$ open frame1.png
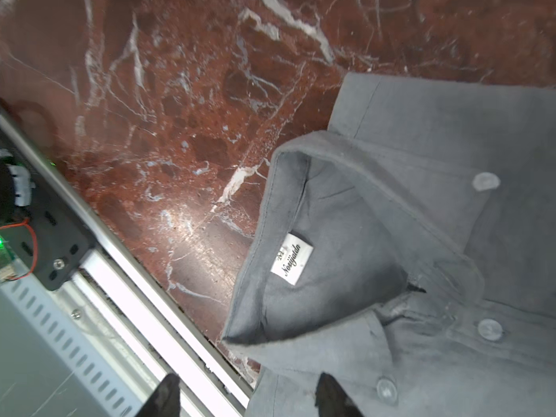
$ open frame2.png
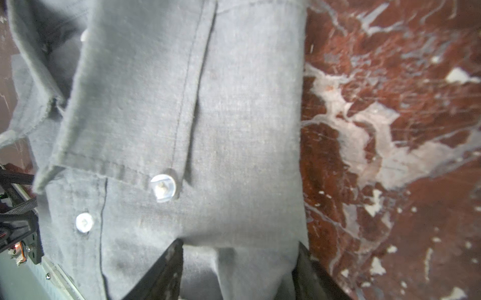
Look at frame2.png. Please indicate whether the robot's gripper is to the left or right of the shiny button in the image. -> Right
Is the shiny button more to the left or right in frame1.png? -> Right
